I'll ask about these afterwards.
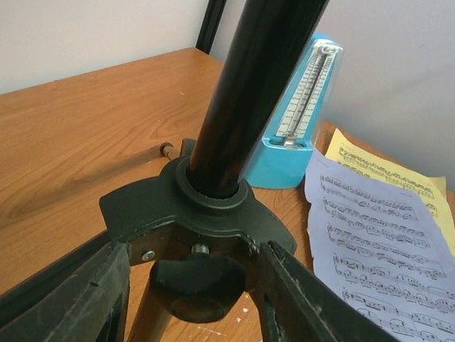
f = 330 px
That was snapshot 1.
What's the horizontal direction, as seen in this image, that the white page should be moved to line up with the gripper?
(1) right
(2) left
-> 2
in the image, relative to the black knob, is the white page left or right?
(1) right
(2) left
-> 1
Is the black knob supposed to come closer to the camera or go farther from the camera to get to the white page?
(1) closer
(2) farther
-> 2
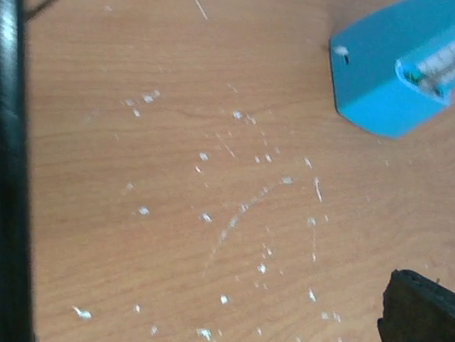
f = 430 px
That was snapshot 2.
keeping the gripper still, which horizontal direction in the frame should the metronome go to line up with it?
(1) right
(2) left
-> 2
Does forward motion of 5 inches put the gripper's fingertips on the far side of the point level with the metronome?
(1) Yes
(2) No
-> 2
